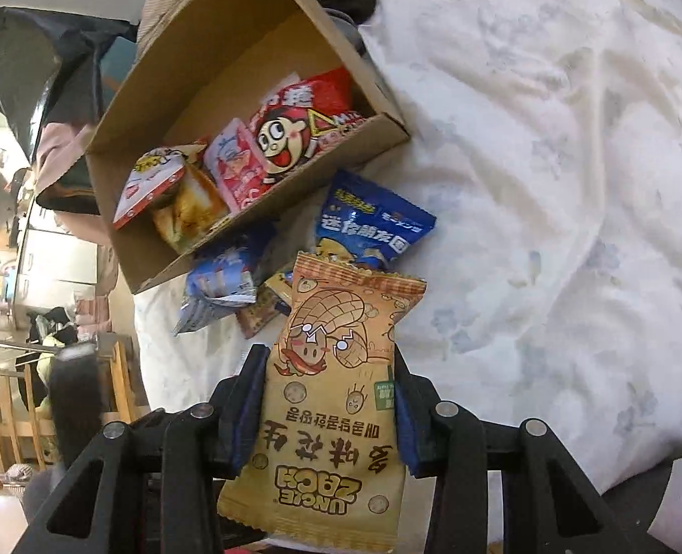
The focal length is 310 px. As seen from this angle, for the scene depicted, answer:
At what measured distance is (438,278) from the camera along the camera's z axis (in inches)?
7.41

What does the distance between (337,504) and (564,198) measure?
18.8 cm

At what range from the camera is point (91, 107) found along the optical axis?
1.361ft

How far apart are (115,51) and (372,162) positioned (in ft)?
3.960

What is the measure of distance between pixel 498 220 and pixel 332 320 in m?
0.124

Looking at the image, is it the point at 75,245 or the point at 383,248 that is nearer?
the point at 383,248

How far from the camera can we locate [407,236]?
18.3 cm

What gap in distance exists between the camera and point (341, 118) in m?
0.177

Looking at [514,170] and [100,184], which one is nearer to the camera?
[514,170]

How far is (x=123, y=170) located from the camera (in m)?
0.277

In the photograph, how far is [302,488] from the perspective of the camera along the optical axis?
80 mm

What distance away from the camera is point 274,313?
0.256 meters

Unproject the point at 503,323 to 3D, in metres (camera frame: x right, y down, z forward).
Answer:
(0.095, 0.027, 0.160)

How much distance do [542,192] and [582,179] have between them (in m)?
0.029

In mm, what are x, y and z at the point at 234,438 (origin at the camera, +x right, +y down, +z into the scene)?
(-27, 43, 70)

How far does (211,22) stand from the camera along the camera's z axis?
178mm

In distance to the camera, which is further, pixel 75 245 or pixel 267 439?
pixel 75 245

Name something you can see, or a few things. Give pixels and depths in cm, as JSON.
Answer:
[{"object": "dark blue bag", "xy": [372, 227], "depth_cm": 18.9}, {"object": "cardboard box", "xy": [256, 55], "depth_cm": 24.0}, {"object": "yellow peanut bag", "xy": [331, 442], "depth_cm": 8.8}, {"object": "white flowered sheet", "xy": [562, 192], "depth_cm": 14.3}]
